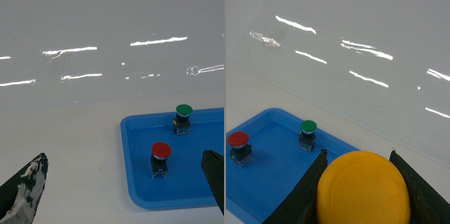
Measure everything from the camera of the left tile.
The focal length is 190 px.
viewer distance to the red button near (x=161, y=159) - 357 millimetres
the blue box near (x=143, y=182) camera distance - 387 millimetres
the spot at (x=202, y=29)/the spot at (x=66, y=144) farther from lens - the spot at (x=202, y=29)
